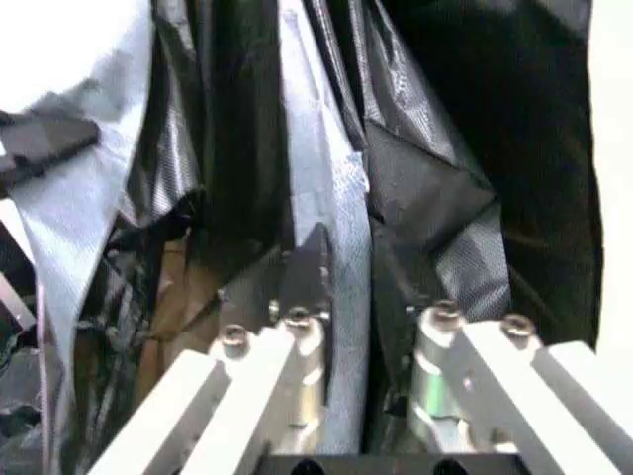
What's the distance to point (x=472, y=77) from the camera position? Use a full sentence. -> From the viewpoint of this photo, point (x=472, y=77) is 0.156 m away.
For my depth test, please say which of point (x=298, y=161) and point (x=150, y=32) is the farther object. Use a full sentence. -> Given point (x=298, y=161) and point (x=150, y=32), the farther one from the lens is point (x=150, y=32).
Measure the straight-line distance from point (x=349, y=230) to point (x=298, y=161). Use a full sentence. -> The 3D distance between point (x=349, y=230) and point (x=298, y=161) comes to 0.031 m.
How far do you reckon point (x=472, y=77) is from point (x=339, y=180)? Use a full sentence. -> Measured in 3D, the distance from point (x=472, y=77) to point (x=339, y=180) is 0.084 m.
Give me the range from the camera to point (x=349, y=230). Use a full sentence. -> The picture puts point (x=349, y=230) at a depth of 0.126 m.
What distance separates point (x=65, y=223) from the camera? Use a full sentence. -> The estimated depth of point (x=65, y=223) from the camera is 0.141 m.
